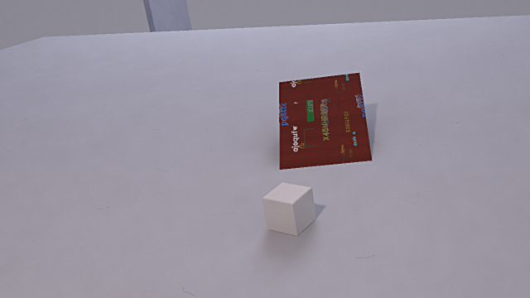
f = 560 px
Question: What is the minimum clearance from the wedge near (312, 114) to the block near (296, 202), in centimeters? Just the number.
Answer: 6.3

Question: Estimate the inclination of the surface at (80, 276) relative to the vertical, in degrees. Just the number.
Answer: 90

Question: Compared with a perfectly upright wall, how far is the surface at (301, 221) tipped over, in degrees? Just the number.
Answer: 0

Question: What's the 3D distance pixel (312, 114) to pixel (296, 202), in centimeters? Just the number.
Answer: 13.3

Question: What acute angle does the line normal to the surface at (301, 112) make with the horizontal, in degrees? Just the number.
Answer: 63

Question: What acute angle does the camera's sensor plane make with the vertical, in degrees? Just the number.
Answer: 22

